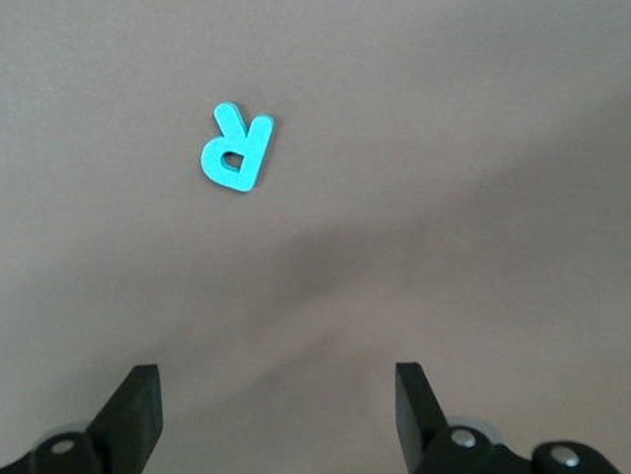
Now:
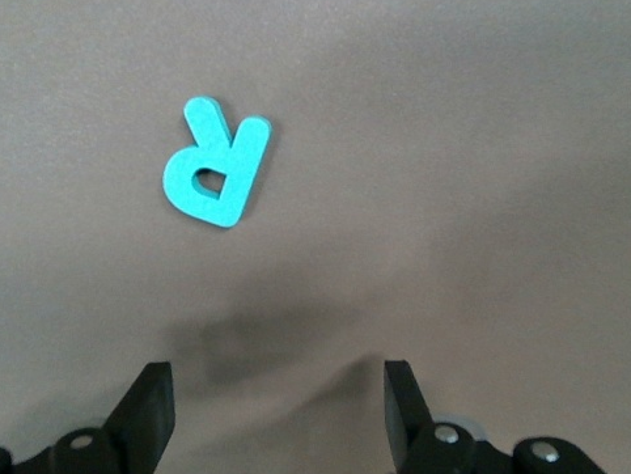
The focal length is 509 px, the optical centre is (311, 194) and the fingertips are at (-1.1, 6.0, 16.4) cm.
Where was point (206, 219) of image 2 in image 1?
[230, 186]
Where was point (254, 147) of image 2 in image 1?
[262, 136]
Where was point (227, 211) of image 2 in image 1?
[244, 180]
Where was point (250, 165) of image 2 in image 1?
[260, 149]
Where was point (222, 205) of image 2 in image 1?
[241, 176]
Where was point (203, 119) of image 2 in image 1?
[227, 118]
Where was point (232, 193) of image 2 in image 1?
[248, 168]
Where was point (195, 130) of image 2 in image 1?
[222, 126]
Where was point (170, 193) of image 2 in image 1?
[206, 169]
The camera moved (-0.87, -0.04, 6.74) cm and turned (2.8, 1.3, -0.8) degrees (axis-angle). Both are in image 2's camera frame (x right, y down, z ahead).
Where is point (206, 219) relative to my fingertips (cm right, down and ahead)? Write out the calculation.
Match in image 1: (230, 186)
Lens distortion: small
Without the rotation = (230, 186) rotated by (-2.8, -1.3, 0.8) degrees = (218, 210)
Shift in x = 218 - 206 = 12 px
Pixels from centre = 218 - 311 = -93 px
Depth = (focal length × move right - pixels from centre × move ahead) / shift = (509 × (-0.87) - (-93) × 6.74) / 12 = (-442.83 - (-626.82)) / 12 = 183.99 / 12 = 15.3 cm
Right of the camera = (x - centre x) × depth / focal length = (206 - 311) × 15.3 / 509 = -3.2 cm
Down from the camera = (y - centre y) × depth / focal length = (219 - 194) × 15.3 / 509 = 0.8 cm
From the fingertips = (right, down, depth) - fingertips = (-3.2, 0.8, 15.3) - (-1.1, 6.0, 16.4) = (-2.1, -5.2, -1.1) cm
Is that point where the fingertips would close? no
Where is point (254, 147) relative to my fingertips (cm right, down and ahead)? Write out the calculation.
Match in image 1: (262, 136)
Lens distortion: small, but there's too little parallax to triangulate reliably
Depth by eye ≈ 14.8 cm
Right of the camera = (x - centre x) × depth / focal length = (254 - 311) × 14.8 / 509 = -1.7 cm
Down from the camera = (y - centre y) × depth / focal length = (147 - 194) × 14.8 / 509 = -1.4 cm
From the fingertips = (right, down, depth) - fingertips = (-1.7, -1.4, 14.8) - (-1.1, 6.0, 16.4) = (-0.6, -7.4, -1.6) cm
Is that point where the fingertips would close? no
